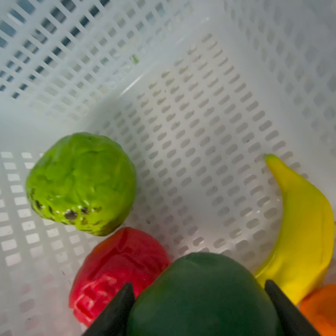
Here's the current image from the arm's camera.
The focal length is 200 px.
Is the gripper going to be short of the red fruit at (117,269) even after moving 0.012 meters in the direction it points? Yes
What is the forward (approach-axis) distance from the jaw tips to the bumpy green fruit at (81,184)? Approximately 0.055 meters
Exercise: find the lateral displacement from the fingertips to the banana at (301,232). Right 0.069 meters
I need to know whether the dark green fruit at (202,304) is less than 0.01 meters from the hand's fingertips. No
